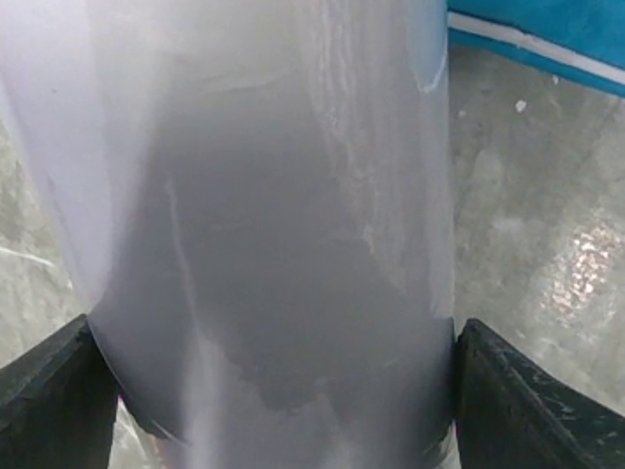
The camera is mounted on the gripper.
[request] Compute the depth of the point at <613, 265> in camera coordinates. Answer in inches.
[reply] 8.3in
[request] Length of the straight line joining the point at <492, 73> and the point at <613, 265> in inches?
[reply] 2.5in
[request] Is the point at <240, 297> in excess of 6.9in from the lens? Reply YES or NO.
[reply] NO
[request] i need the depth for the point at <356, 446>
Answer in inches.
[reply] 4.6in
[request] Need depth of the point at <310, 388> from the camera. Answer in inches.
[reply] 4.3in
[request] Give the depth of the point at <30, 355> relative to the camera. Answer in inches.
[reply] 4.6in
